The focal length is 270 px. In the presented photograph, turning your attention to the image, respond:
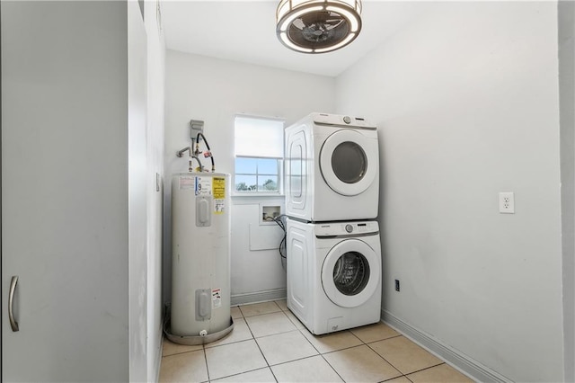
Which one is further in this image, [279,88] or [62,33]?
[279,88]

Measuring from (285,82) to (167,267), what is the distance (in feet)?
7.55

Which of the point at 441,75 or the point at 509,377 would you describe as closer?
the point at 509,377

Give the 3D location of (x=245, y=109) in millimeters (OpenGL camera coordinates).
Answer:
(-444, 874, -2900)

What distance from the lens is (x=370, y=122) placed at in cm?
246

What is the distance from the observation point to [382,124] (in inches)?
99.8

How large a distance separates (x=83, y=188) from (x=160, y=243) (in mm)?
1619

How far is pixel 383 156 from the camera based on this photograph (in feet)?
8.26

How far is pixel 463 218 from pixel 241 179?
6.69 feet

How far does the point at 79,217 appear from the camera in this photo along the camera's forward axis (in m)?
0.69

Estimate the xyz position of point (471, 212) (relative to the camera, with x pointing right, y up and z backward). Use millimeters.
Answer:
(1170, -134, -1736)

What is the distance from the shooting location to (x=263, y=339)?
85.0 inches

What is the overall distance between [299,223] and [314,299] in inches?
25.5

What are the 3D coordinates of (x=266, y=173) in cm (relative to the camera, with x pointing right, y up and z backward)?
(-24, 21, -305)

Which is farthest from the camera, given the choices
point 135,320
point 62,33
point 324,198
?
point 324,198

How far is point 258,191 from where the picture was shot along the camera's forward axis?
299 cm

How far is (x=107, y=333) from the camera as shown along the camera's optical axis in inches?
27.8

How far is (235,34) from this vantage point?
2404 millimetres

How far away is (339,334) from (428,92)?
2.02 metres

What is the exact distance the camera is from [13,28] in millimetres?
620

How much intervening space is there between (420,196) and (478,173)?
1.56 feet

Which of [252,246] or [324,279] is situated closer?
[324,279]

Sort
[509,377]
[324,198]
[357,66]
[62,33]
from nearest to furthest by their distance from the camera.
1. [62,33]
2. [509,377]
3. [324,198]
4. [357,66]
